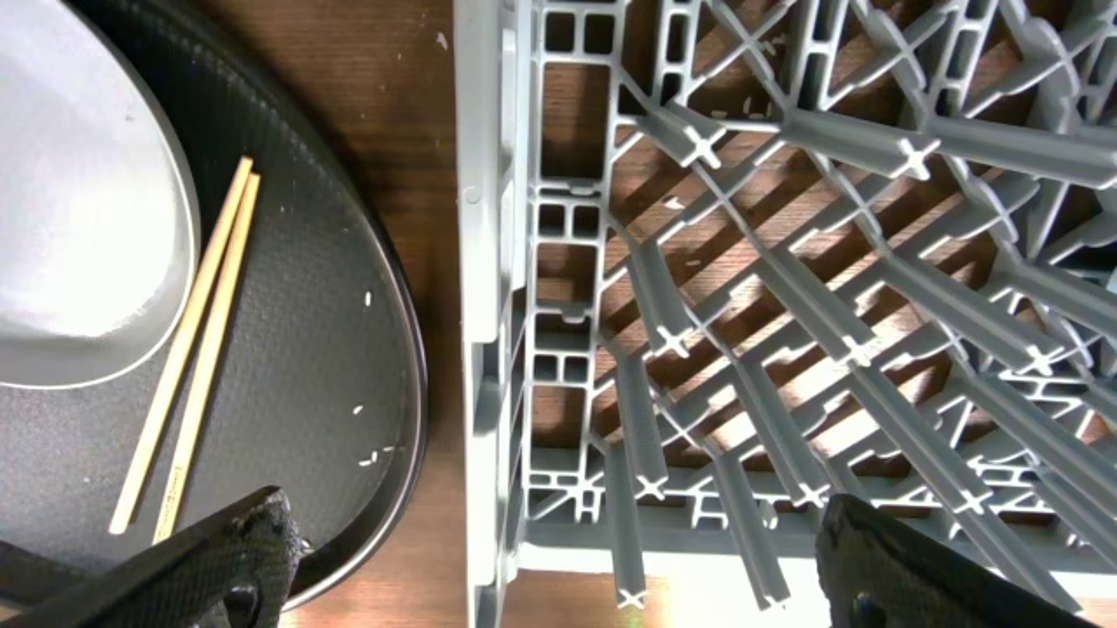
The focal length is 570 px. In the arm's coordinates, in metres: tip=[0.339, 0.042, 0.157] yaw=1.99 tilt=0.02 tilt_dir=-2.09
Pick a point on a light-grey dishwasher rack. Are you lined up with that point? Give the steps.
Light-grey dishwasher rack: pixel (494, 349)
Going straight down, the gripper lands at: (561, 244)
Gap right in the picture ~ -0.019 m
Gap up in the picture ~ -0.008 m
Picture right, in the arm's axes = (cos(yaw), sin(yaw)) = (cos(1.99), sin(1.99)) = (-0.407, 0.913)
Picture up, in the arm's axes = (-sin(yaw), cos(yaw)) = (-0.913, -0.407)
Move = gap right * picture right + gap up * picture up = -0.019 * (-0.407, 0.913) + (-0.008) * (-0.913, -0.407) = (0.015, -0.014) m
Goal = tip + move = (0.339, 0.042) + (0.015, -0.014) = (0.354, 0.028) m
Distance to move = sqrt(0.015**2 + (-0.014)**2) = 0.021 m
Lined up (within 0.02 m)? 0.021 >= 0.02, so no
